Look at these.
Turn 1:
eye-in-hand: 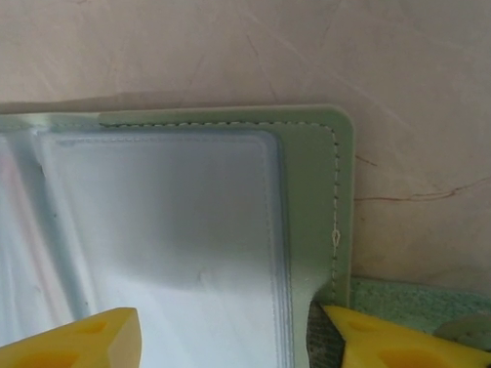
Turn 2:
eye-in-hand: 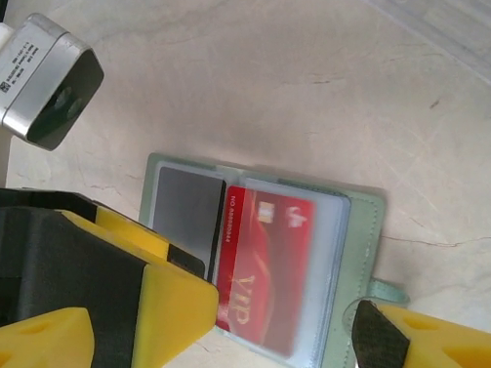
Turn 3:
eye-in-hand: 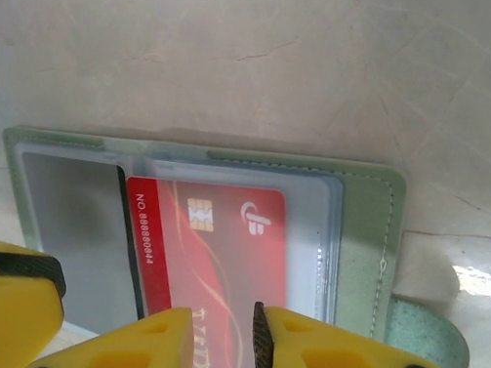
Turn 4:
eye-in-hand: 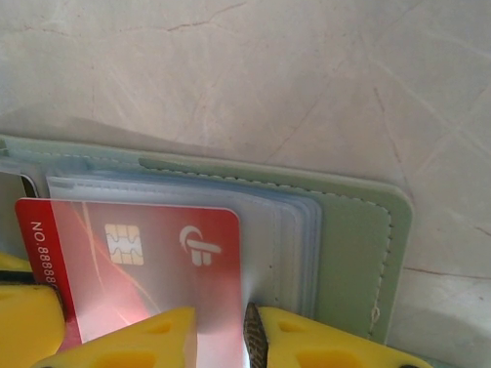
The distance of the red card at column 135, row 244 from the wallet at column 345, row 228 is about 46mm.
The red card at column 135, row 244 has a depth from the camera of 87mm.
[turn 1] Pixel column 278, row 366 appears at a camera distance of 103mm.
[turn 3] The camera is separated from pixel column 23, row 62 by 143mm.
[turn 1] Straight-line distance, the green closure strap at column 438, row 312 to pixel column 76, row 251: 94mm.
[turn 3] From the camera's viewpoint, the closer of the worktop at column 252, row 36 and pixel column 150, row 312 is the worktop at column 252, row 36.
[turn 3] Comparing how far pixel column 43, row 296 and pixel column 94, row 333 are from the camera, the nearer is pixel column 43, row 296.
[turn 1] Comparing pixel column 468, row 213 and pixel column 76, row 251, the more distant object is pixel column 76, row 251.
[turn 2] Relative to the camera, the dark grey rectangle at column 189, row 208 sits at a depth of 244mm.
